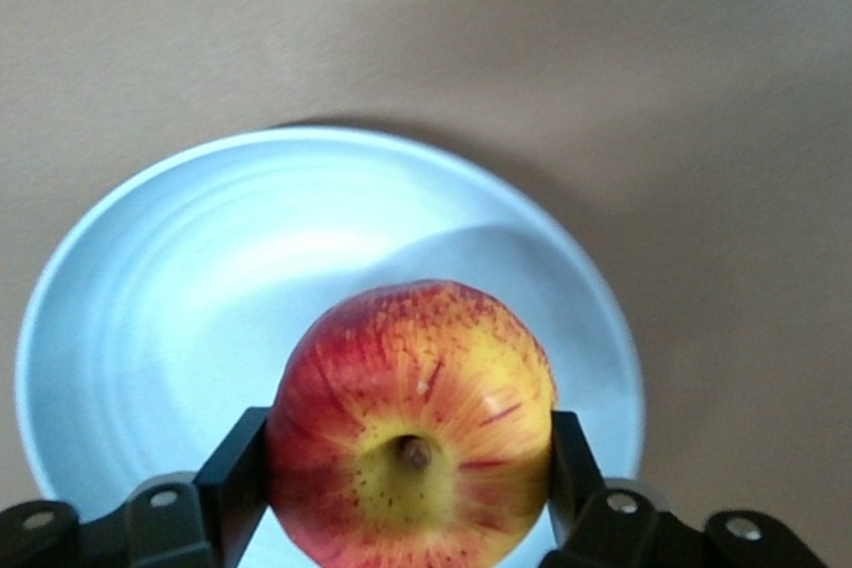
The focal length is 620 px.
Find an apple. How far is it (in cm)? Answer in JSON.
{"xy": [413, 430], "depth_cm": 12.9}
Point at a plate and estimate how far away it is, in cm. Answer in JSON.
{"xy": [174, 299], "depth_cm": 20.7}
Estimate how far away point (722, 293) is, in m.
0.209
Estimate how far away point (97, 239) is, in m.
0.188
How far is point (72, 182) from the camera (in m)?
0.203
